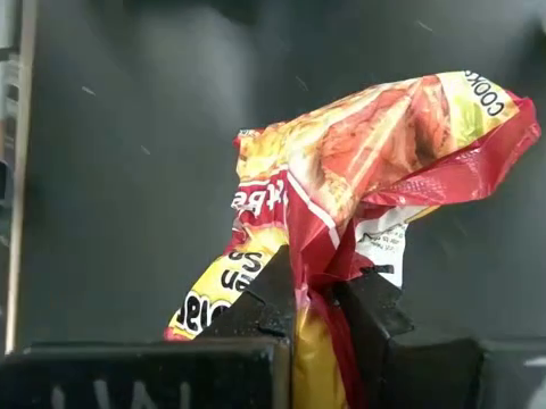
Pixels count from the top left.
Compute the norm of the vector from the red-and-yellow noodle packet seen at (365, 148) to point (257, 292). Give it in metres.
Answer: It comes to 0.045 m.
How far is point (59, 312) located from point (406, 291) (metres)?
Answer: It comes to 0.282 m.
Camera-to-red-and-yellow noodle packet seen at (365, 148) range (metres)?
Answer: Looks like 0.093 m.
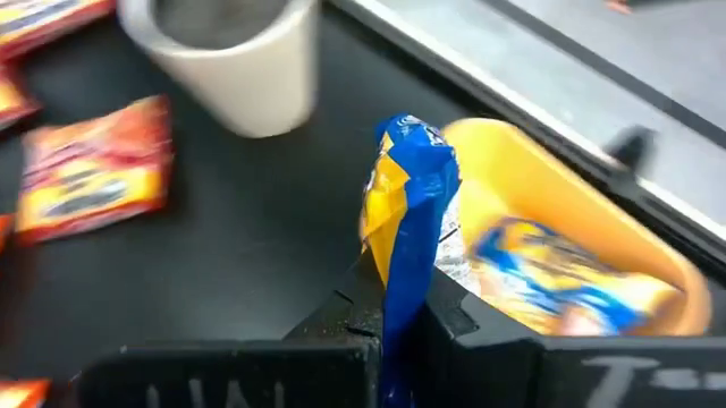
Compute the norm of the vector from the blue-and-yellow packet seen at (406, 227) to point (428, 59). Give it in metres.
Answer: It comes to 0.388 m.
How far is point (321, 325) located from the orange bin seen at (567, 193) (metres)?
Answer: It comes to 0.284 m.
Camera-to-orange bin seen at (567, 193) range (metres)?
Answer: Looks like 0.290 m.
